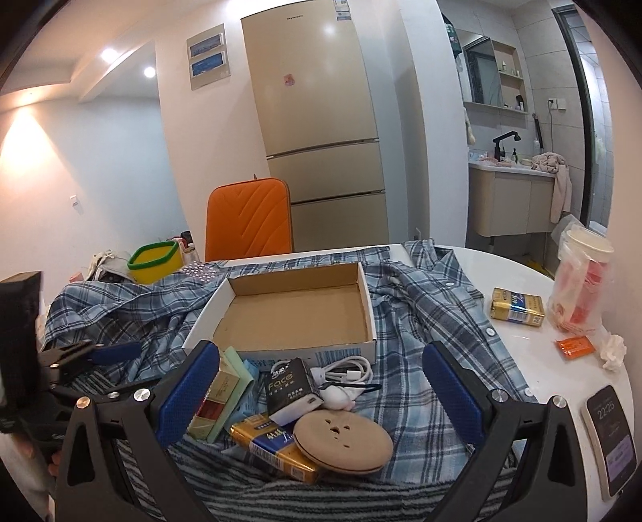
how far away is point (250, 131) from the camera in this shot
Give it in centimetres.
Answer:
About 141.1 cm from the camera.
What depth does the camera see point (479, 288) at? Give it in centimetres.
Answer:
Roughly 34.9 cm.
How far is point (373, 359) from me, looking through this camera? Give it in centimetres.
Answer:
That's 25.5 cm.
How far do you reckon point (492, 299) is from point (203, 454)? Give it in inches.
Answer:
Somewhere around 15.7 in.
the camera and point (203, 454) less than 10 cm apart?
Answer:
Nope.
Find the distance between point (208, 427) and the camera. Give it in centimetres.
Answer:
18.6 cm.
